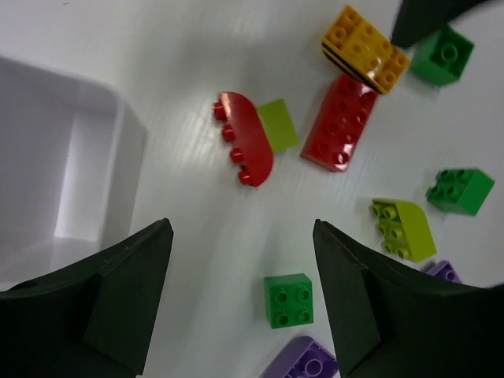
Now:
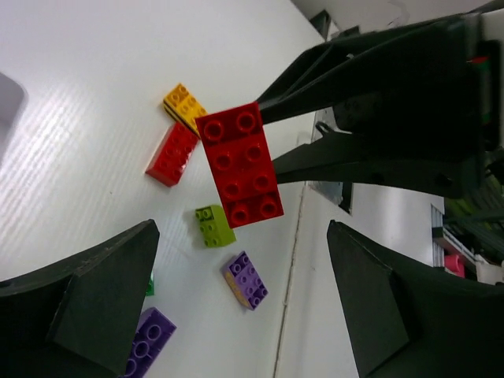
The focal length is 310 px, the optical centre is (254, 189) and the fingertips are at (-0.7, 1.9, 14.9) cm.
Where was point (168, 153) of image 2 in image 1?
[329, 128]
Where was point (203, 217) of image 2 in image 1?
[384, 216]
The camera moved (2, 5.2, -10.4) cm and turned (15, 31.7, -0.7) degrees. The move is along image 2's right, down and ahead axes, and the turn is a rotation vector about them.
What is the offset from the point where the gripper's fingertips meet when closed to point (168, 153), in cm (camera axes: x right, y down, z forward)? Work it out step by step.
In image 1: (329, 128)
Lens distortion: small
With the camera's turn undone = (329, 128) rotated by (-15, -31.7, 0.7) degrees = (152, 211)
Shift in y = 211 - 153 = 58 px
Pixels from centre = 211 - 189 = 22 px
Depth = (focal length × move down - pixels from centre × move ahead) / shift = (310 × 5.2 - 22 × (-10.4)) / 58 = (1612 - (-228.8)) / 58 = 1840.8 / 58 = 31.7 cm
Right of the camera = (x - centre x) × depth / focal length = (168 - 254) × 31.7 / 310 = -8.8 cm
Down from the camera = (y - centre y) × depth / focal length = (153 - 189) × 31.7 / 310 = -3.7 cm
From the fingertips = (right, down, depth) - fingertips = (-8.8, -3.7, 31.7) - (-0.7, 1.9, 14.9) = (-8.1, -5.6, 16.8) cm
Would closing now pinch that exact spot? no
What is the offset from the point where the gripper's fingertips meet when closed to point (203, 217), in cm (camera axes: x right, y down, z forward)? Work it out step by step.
In image 1: (384, 216)
Lens distortion: small
With the camera's turn undone = (384, 216) rotated by (-15, -31.7, 0.7) degrees = (205, 299)
Shift in y = 299 - 217 = 82 px
Pixels from centre = 299 - 189 = 110 px
Depth = (focal length × move down - pixels from centre × move ahead) / shift = (310 × 5.2 - 110 × (-10.4)) / 82 = (1612 - (-1144)) / 82 = 2756 / 82 = 33.6 cm
Right of the camera = (x - centre x) × depth / focal length = (203 - 254) × 33.6 / 310 = -5.5 cm
Down from the camera = (y - centre y) × depth / focal length = (217 - 189) × 33.6 / 310 = 3.0 cm
From the fingertips = (right, down, depth) - fingertips = (-5.5, 3.0, 33.6) - (-0.7, 1.9, 14.9) = (-4.8, 1.1, 18.7) cm
Would closing now pinch that exact spot? no
